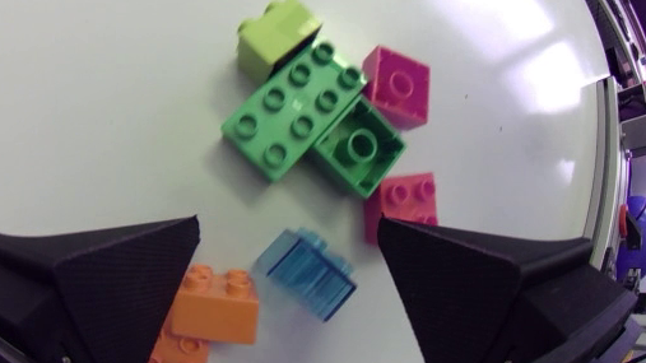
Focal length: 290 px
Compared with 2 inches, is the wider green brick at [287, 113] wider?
No
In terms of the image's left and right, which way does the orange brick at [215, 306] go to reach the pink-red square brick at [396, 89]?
Right
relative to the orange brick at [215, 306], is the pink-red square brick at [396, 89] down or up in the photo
Up
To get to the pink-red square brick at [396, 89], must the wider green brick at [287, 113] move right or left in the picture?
Right
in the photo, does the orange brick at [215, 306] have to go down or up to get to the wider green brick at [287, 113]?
Up
